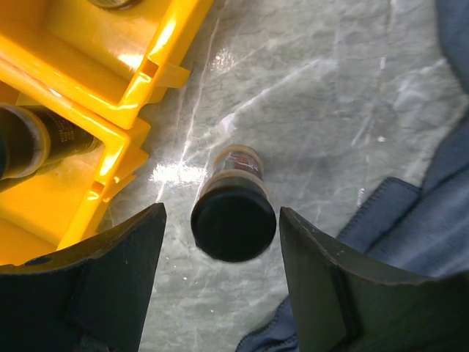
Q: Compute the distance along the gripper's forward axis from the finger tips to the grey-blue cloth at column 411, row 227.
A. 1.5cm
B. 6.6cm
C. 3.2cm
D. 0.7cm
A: C. 3.2cm
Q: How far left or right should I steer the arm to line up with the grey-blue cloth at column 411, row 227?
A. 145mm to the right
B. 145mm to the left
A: A. 145mm to the right
